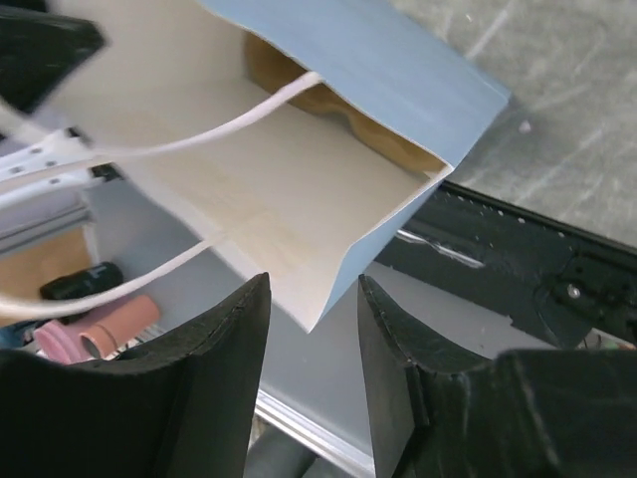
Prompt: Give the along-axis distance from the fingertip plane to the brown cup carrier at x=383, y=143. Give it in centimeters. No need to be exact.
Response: 22 cm

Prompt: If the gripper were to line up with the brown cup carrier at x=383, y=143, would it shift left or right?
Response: right

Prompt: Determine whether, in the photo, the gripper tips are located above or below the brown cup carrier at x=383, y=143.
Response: below

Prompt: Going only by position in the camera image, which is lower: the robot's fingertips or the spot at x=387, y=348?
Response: the spot at x=387, y=348

